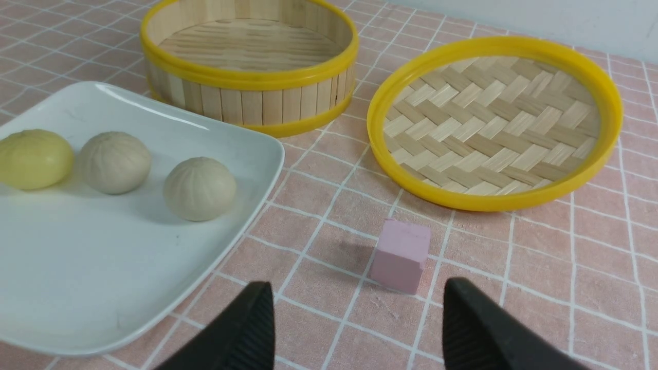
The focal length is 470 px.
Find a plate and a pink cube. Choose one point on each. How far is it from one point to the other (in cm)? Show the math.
Plate: pixel (106, 261), depth ≈ 32.5 cm
Pink cube: pixel (403, 244), depth ≈ 31.8 cm
Difference in the image plane ≈ 20.6 cm
Depth difference = 32.5 - 31.8 = 0.7 cm
Distance = sqrt(difference in the image plane^2 + depth difference^2) = sqrt(20.6^2 + 0.7^2) = 20.6 cm
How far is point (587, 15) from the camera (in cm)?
67.8
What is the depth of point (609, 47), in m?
0.690
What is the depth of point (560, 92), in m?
0.455
